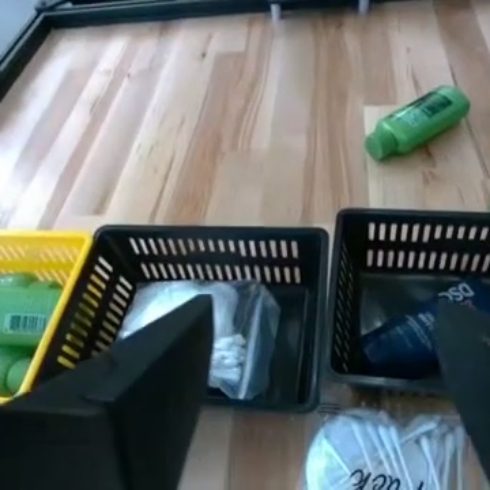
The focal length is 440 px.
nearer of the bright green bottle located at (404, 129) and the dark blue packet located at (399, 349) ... the dark blue packet
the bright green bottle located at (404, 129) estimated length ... 0.098 m
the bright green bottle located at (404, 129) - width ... 0.037 m
